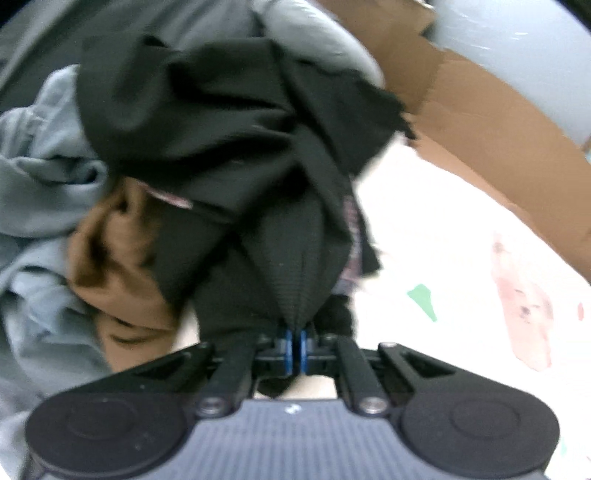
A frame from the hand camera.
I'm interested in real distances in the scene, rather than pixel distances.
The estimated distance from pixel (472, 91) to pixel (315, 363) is 0.621 m.
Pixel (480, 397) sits 0.054 m from the camera.
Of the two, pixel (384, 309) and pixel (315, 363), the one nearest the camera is pixel (315, 363).
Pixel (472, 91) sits 0.396 m from the camera.
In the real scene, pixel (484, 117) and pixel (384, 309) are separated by 0.501 m, point to point.
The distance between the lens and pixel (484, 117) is 0.415 m.
